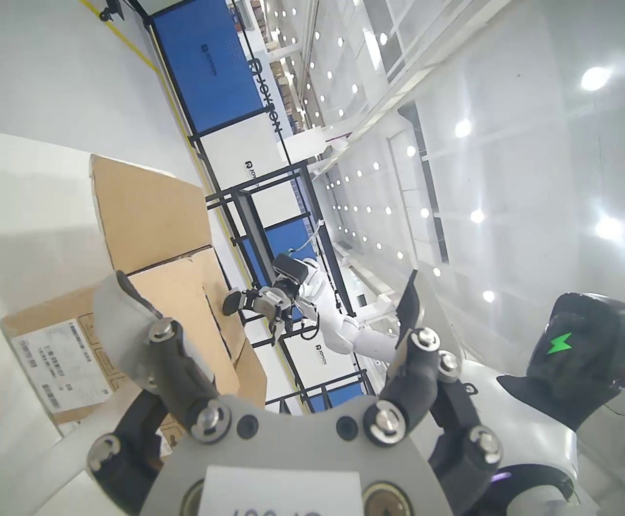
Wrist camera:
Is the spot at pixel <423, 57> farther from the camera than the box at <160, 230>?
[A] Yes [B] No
A
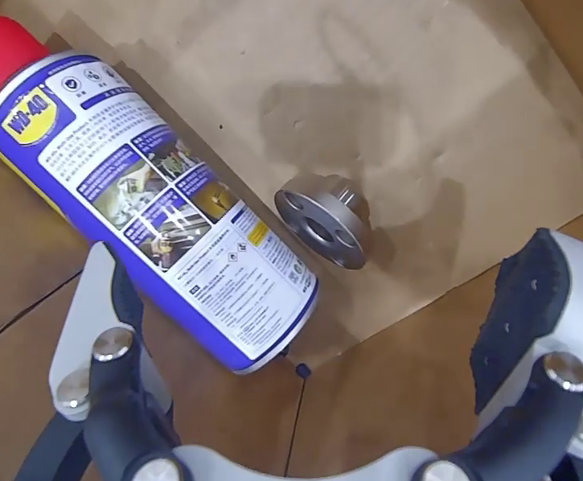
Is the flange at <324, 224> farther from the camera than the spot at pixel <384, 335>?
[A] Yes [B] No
B
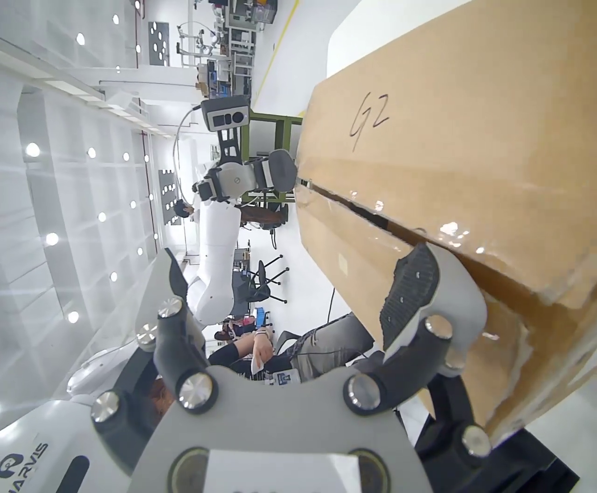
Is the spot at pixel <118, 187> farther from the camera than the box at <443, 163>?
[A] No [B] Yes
B
